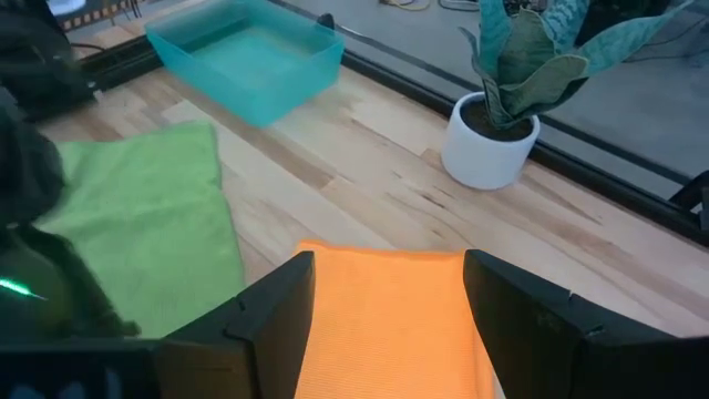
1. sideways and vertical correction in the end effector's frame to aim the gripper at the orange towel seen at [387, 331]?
0.017 metres right, then 0.169 metres down
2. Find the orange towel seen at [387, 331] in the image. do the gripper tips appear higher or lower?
higher
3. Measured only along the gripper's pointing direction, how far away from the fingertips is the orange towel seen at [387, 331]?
0.167 metres
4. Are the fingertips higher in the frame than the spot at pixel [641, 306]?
yes
